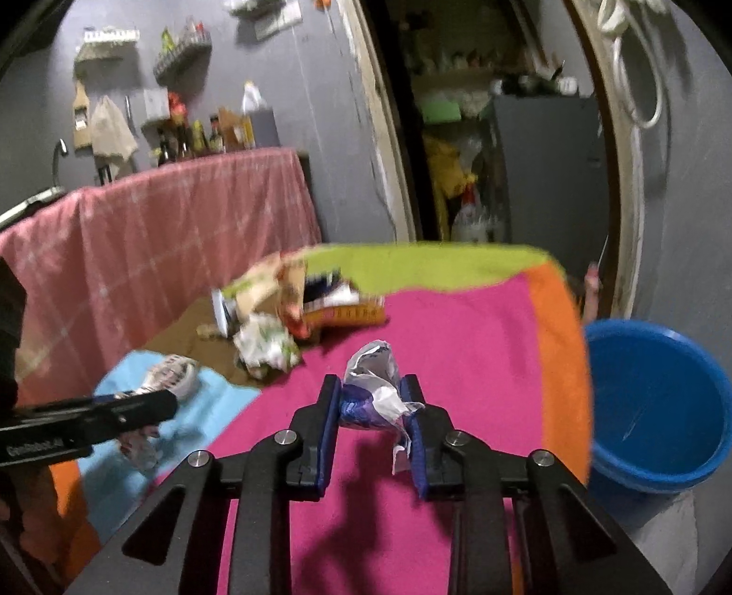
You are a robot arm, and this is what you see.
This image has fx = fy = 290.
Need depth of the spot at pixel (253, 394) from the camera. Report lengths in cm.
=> 18.0 cm
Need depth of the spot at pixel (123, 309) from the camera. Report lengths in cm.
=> 29.9 cm
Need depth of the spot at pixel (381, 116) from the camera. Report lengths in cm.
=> 66.8 cm
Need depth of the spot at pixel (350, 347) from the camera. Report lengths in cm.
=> 21.5 cm
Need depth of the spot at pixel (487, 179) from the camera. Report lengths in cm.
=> 136.7 cm
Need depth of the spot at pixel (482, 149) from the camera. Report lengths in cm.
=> 134.6 cm
